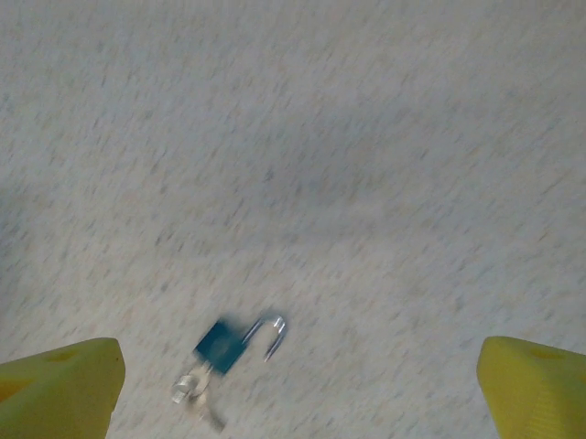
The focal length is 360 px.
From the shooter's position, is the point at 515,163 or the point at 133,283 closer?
the point at 133,283

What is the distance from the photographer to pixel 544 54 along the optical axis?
0.283 meters

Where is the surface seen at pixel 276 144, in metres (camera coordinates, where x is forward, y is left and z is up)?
(0.259, 0.013, 0.057)

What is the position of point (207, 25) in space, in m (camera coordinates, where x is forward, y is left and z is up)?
(0.285, 0.070, 0.159)

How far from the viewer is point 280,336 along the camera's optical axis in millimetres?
225

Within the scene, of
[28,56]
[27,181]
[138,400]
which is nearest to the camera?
[138,400]

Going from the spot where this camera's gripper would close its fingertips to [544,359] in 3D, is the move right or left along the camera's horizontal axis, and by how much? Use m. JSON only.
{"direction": "right", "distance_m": 0.052}

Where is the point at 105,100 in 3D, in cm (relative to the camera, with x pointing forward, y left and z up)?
(26.7, 14.1, 9.2)

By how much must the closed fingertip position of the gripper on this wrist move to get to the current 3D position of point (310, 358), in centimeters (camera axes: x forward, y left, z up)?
(12.9, -0.9, -5.0)

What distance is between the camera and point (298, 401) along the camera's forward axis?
21.6 centimetres

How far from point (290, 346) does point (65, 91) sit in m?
0.249

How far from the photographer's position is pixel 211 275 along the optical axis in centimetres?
23.4

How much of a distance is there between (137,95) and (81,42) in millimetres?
69

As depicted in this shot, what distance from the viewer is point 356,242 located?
241mm

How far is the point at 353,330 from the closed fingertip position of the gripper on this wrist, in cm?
14.3

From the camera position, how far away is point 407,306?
0.758 ft

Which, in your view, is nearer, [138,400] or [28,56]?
[138,400]

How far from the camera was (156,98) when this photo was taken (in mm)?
268

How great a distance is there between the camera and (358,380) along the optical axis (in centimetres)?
21.9

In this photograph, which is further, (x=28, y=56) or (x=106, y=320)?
(x=28, y=56)

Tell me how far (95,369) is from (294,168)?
0.629ft

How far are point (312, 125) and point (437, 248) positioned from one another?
0.405 ft

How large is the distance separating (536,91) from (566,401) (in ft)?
0.932

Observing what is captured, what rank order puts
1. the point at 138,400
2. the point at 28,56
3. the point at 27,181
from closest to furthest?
the point at 138,400 < the point at 27,181 < the point at 28,56

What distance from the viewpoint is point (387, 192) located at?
0.824ft

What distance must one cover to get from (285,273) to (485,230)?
0.141 m

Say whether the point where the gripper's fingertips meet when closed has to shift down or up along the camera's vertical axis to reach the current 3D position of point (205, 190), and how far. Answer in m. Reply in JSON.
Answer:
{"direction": "up", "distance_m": 0.057}
